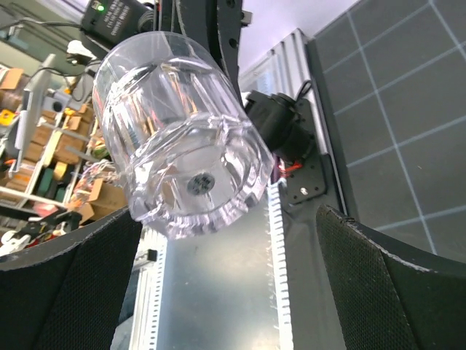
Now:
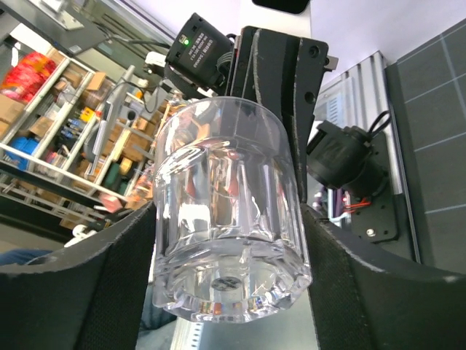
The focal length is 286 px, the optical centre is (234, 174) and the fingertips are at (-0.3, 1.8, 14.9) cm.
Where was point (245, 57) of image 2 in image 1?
[168, 10]
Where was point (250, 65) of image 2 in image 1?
[174, 16]
